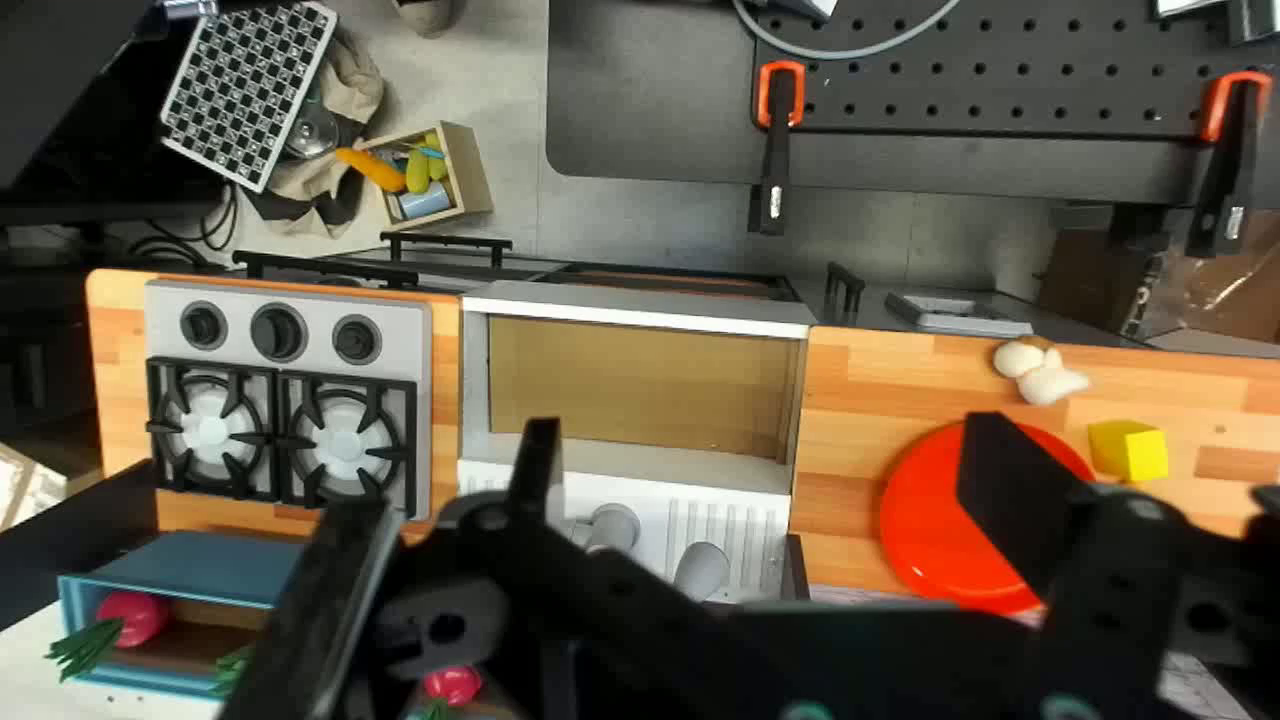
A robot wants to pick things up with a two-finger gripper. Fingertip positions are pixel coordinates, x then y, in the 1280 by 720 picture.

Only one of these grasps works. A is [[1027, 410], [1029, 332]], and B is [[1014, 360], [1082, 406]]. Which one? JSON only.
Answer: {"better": "A", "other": "finger_hits_object"}

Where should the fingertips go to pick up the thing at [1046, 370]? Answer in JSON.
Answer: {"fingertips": [[1001, 392], [1070, 342]]}

